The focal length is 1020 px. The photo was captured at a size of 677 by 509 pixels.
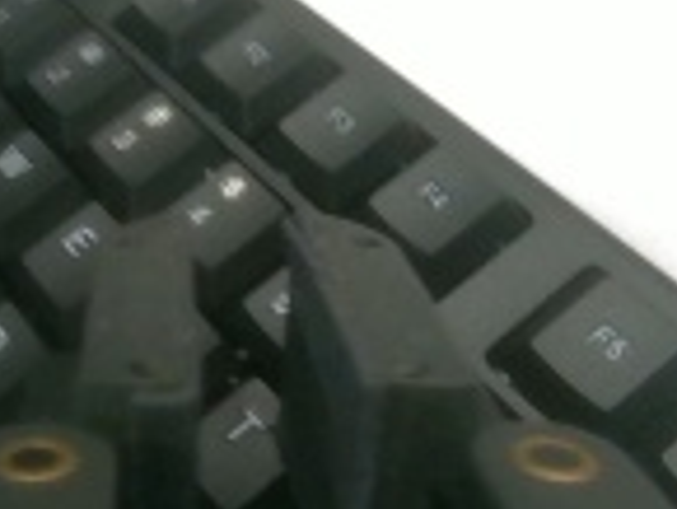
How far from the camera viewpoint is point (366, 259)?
0.094 metres

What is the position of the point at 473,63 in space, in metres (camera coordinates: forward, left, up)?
(0.182, -0.022, 0.033)

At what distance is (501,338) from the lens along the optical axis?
13.5 cm

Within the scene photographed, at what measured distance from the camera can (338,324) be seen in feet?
0.272

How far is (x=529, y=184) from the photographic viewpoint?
14.5cm

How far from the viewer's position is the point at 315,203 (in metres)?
0.147

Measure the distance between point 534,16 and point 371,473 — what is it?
128 millimetres

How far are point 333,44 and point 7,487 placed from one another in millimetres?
110

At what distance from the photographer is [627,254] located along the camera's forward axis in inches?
5.45

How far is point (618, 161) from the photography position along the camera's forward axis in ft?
0.559

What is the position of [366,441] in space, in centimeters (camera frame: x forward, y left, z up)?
(7.6, -0.2, -1.4)

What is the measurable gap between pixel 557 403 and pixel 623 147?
58 millimetres

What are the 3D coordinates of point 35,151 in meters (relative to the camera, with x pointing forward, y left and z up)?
(0.152, 0.047, 0.016)

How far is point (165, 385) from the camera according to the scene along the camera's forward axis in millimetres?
73

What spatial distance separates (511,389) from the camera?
13.1 cm
